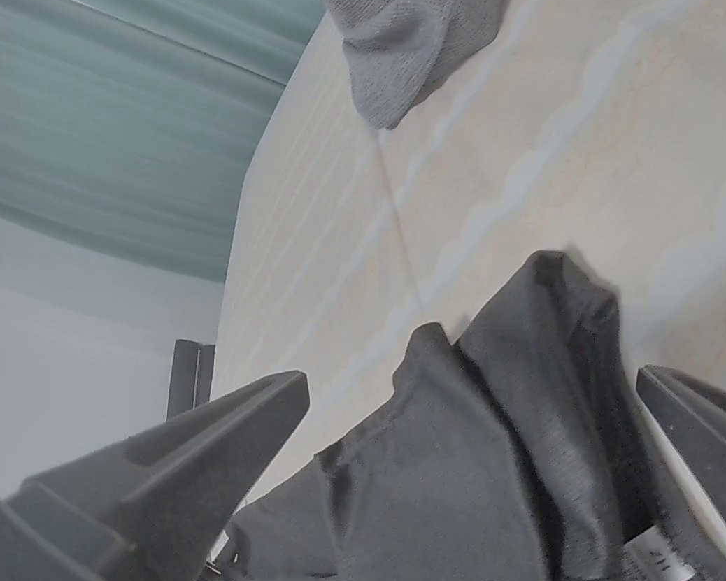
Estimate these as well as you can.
Query: How far is the point at (140, 165) to the point at (151, 388) (cm)? Round it.
Result: They're about 132 cm apart.
Query: Along the viewing direction, how far away is the point at (645, 440) (cm)? Round it.
Result: Its depth is about 8 cm.
Query: camera to the point at (206, 217) distance pls
Report lengths in cm. Round it.
Result: Estimated at 213 cm.
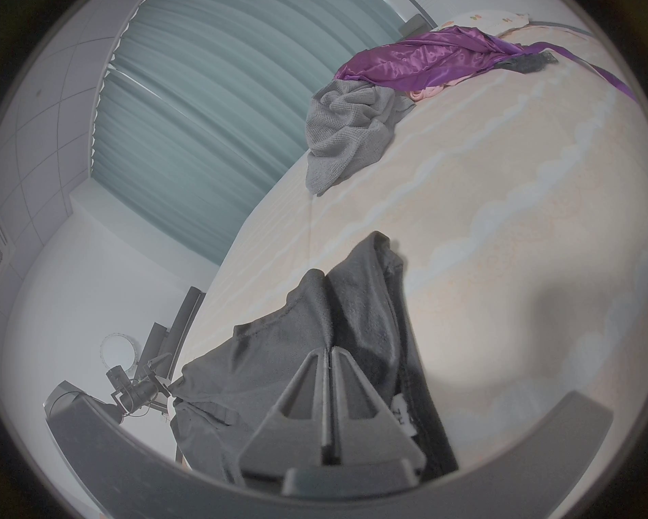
Query: How far is the point at (211, 260) to the point at (338, 307) (cm)? Round it.
Result: They're about 276 cm apart.
Query: Along the viewing direction, how far away is the point at (224, 117) (cm)? Round it.
Result: Its depth is about 105 cm.
Query: camera to the point at (299, 275) distance pls
Report lengths in cm. Round it.
Result: Estimated at 19 cm.
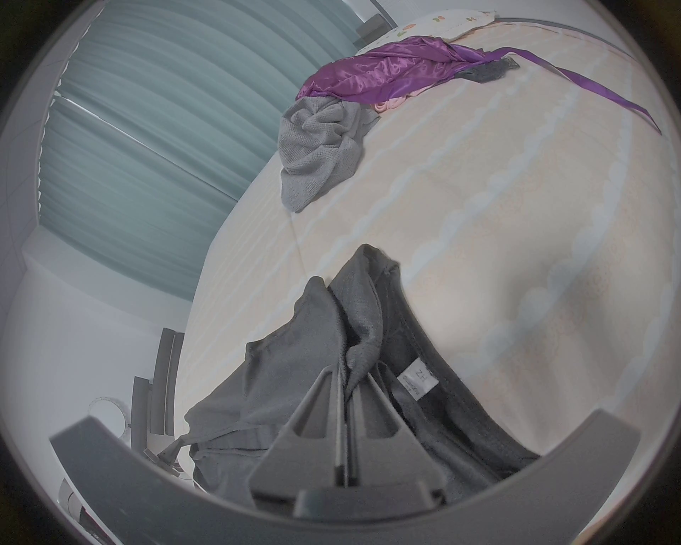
Query: How far is the point at (496, 272) to the point at (426, 113) (cm)? Round it.
Result: They're about 25 cm apart.
Query: Along the viewing direction, how far away is the point at (501, 211) (cm)? Round it.
Result: Its depth is about 10 cm.
Query: camera to the point at (172, 243) distance pls
Report lengths in cm. Round it.
Result: Estimated at 143 cm.
